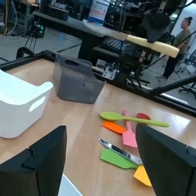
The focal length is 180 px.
* **distance, fingertips to the grey bin located at (x=77, y=80):** 0.377 meters
